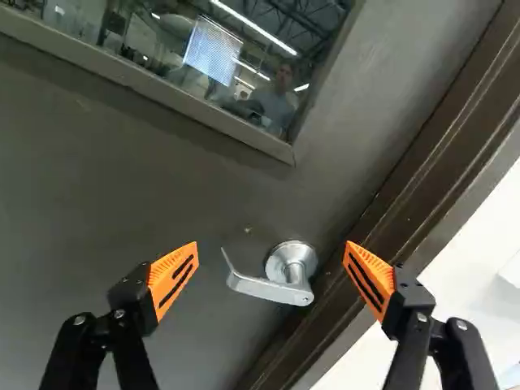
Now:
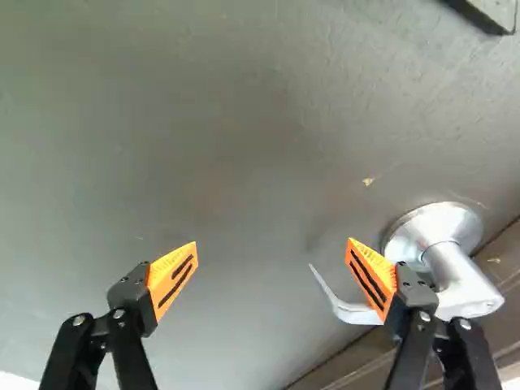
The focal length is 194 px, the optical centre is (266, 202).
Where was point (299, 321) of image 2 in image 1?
[220, 333]
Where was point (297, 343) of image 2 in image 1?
[222, 355]
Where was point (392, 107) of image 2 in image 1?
[251, 194]
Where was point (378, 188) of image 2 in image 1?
[254, 233]
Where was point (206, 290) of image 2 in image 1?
hidden
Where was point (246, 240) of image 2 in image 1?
hidden
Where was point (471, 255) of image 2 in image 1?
[320, 271]
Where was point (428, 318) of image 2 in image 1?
on the gripper
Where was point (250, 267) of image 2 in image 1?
hidden
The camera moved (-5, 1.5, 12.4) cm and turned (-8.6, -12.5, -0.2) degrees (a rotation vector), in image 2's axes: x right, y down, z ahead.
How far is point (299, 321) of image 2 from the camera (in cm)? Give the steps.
Same point in image 1: (220, 333)
Lens distortion: small
Corrected for the turn = (220, 333) rotated by (8.6, 12.5, 0.2) degrees = (265, 291)
Shift in x = 265 - 299 = -34 px
Pixels from centre = 265 - 266 = -1 px
Depth = (focal length * move right - pixels from centre * move ahead) / shift = (194 * (-5) - (-1) * 12.4) / (-34) = (-970 - (-12.4)) / (-34) = -957.6 / (-34) = 28.2 cm
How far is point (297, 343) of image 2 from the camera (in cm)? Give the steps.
Same point in image 1: (222, 355)
Lens distortion: small
Corrected for the turn = (222, 355) rotated by (8.6, 12.5, 0.2) degrees = (267, 310)
Shift in y = 310 - 343 = -33 px
Pixels from centre = 310 - 202 = 108 px
Depth = (focal length * move down - pixels from centre * move ahead) / shift = (194 * 1.5 - 108 * 12.4) / (-33) = (291 - 1339.2) / (-33) = -1048.2 / (-33) = 31.8 cm
